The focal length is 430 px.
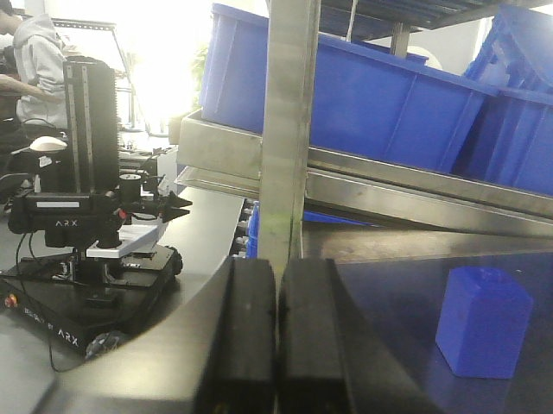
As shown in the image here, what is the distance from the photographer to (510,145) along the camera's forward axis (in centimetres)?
66.3

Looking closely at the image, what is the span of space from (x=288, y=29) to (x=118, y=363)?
0.523 meters

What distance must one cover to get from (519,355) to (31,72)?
254.8 cm

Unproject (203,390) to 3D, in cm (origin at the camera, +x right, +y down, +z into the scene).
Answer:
(-0.9, 2.9, 6.3)

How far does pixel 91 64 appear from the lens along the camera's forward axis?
4.139ft

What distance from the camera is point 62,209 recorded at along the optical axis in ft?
4.023

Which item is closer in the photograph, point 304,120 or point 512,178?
point 304,120

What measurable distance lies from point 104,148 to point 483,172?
1038 millimetres

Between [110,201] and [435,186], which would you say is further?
[110,201]

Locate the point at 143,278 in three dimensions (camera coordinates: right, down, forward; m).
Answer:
(-0.402, 0.294, 1.420)

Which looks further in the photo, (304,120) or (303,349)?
(304,120)

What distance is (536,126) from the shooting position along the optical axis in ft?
2.131

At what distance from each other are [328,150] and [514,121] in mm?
282

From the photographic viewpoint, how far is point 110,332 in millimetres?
1241

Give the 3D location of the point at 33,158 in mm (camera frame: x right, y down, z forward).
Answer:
(-730, -97, 1360)

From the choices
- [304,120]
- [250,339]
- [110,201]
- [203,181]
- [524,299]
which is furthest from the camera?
[110,201]

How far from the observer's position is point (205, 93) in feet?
2.151

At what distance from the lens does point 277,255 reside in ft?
2.042

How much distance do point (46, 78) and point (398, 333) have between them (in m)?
2.406

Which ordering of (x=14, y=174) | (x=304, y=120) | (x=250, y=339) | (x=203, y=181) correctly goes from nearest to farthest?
1. (x=250, y=339)
2. (x=304, y=120)
3. (x=203, y=181)
4. (x=14, y=174)

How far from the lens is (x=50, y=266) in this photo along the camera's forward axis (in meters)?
1.443

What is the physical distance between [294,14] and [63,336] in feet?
4.105

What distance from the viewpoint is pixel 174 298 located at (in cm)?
168.0
